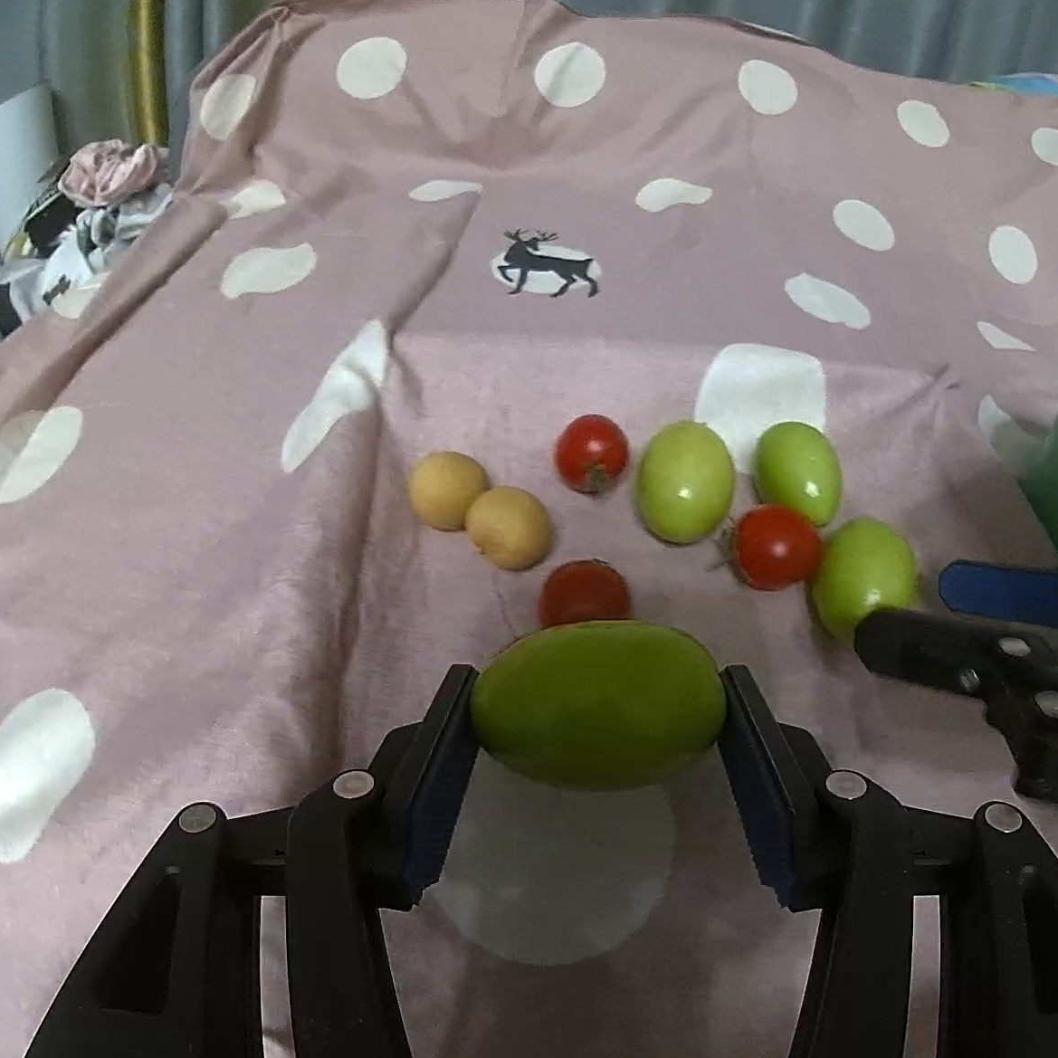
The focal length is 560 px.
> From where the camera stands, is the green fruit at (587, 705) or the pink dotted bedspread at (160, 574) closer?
the green fruit
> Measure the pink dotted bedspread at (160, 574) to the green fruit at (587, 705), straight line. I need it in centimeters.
17.0 centimeters
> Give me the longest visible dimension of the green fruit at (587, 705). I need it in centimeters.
4.9 centimeters
